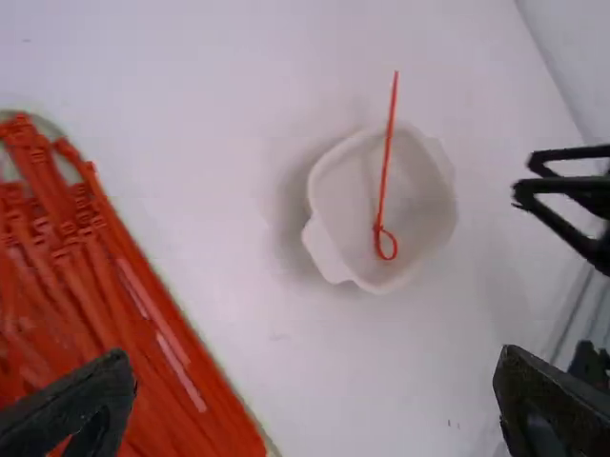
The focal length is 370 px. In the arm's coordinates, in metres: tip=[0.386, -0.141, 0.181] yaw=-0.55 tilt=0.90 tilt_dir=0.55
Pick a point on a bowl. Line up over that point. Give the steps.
Bowl: at (419, 195)
Spot straight below the gripper: (170, 358)
Error right in the image: about 0.266 m
Error up in the image: about 0.186 m
Image right, in the arm's axes = (cos(yaw), sin(yaw)) = (cos(-0.55), sin(-0.55)) = (0.853, -0.523)
Image up, in the arm's axes = (-sin(yaw), cos(yaw)) = (0.523, 0.853)
Move = error right * image right + error up * image up = 0.266 * (0.853, -0.523) + 0.186 * (0.523, 0.853) = (0.324, 0.020) m
New position = tip + move = (0.386, -0.141) + (0.324, 0.020) = (0.710, -0.121) m
Length of the move = sqrt(0.324^2 + 0.020^2) = 0.325 m
Already lined up (within 0.02 m)? 0.325 >= 0.02, so no
